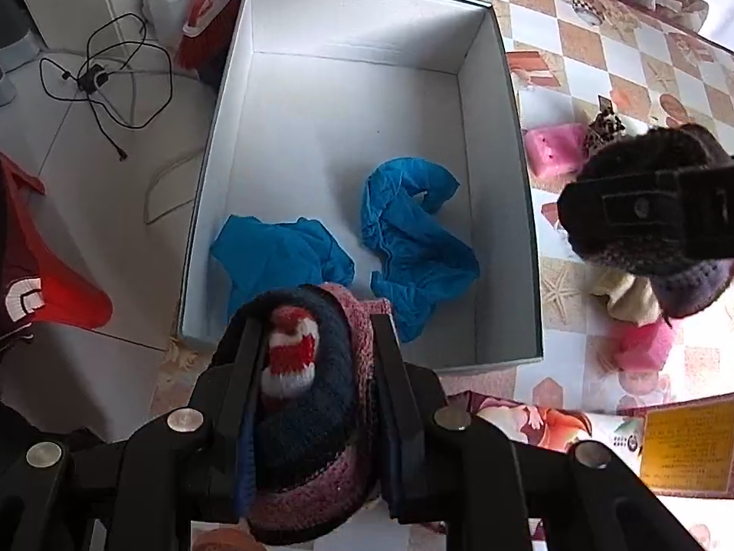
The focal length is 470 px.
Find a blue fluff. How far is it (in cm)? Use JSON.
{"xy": [431, 268], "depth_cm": 32.5}
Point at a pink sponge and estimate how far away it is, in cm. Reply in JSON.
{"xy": [555, 150], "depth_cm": 38.3}
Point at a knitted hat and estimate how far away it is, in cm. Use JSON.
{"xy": [308, 441], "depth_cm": 7.6}
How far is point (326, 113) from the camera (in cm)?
39.7
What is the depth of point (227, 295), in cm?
30.4
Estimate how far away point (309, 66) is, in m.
0.417
